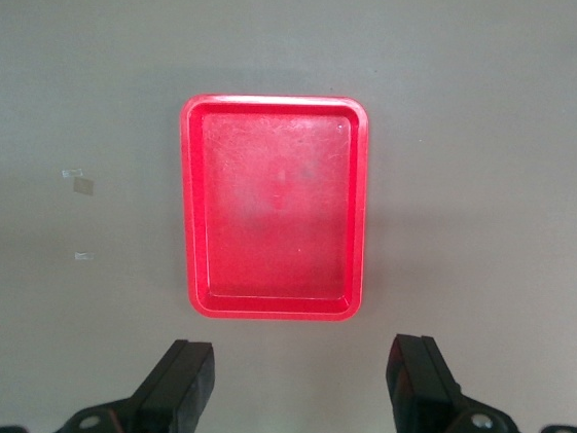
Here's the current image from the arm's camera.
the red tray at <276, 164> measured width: 0.26 meters
